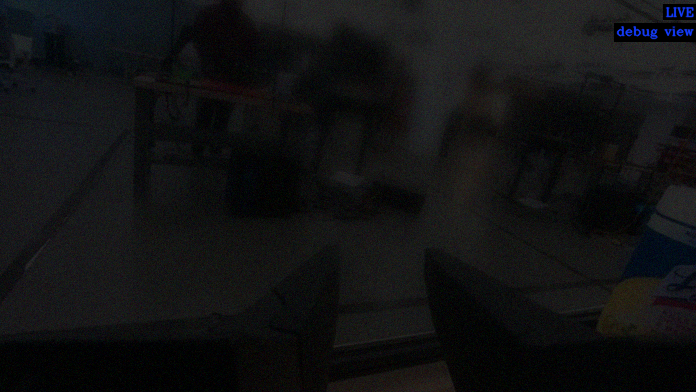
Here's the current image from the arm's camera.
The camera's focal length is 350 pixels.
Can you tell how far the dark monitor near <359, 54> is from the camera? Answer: Roughly 9.9 feet
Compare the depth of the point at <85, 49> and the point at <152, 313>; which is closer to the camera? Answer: The point at <152, 313>
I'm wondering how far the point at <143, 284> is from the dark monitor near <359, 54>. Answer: Roughly 7.9 feet
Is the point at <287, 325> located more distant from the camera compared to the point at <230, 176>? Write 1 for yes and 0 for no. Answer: 0
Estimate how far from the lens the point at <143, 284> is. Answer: Roughly 5.4 feet
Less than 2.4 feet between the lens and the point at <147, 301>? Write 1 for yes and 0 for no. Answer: 0
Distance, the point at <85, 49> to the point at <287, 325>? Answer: Roughly 18.0 feet
